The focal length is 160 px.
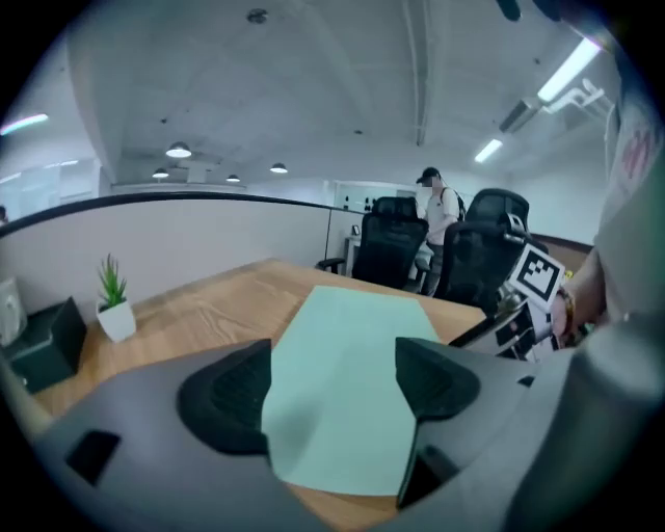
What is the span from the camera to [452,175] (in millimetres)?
3221

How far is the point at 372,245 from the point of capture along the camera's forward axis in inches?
48.02

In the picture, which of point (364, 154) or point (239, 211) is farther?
point (364, 154)

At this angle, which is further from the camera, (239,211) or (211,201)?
(239,211)

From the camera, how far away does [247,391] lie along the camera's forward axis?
0.05 m

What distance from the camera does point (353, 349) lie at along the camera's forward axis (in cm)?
19.4

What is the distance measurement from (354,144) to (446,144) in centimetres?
249.3

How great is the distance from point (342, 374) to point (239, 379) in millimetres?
141

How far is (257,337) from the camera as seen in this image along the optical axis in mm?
239

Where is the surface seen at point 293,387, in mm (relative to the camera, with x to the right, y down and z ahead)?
(-41, 127, 136)

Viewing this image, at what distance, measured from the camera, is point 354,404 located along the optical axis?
0.12 meters

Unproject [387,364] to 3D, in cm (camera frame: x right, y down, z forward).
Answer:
(6.7, 12.4, 17.1)

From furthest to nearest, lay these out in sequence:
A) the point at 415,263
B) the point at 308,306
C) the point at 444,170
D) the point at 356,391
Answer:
the point at 444,170
the point at 415,263
the point at 308,306
the point at 356,391

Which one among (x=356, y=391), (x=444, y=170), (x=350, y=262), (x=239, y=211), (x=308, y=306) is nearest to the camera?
(x=356, y=391)

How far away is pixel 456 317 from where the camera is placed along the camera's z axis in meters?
0.33

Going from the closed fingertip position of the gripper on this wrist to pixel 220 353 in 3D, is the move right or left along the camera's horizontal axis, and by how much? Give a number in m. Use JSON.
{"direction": "left", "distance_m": 0.056}

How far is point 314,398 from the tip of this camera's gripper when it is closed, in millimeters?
85

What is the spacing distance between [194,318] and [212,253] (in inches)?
9.47

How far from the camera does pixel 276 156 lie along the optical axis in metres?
4.36

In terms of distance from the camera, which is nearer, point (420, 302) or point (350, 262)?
point (420, 302)

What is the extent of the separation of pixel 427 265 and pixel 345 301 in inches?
33.54

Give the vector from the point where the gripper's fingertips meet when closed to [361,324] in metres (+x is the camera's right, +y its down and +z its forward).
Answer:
(0.037, 0.045, 0.135)

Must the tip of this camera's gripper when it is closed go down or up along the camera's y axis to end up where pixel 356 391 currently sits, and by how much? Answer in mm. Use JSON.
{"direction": "down", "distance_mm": 79}

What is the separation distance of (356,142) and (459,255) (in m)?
4.60

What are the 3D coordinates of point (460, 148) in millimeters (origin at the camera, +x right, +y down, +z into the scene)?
(3317, -3044, 2838)

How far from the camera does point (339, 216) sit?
124.0cm

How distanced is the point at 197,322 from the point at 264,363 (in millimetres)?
286
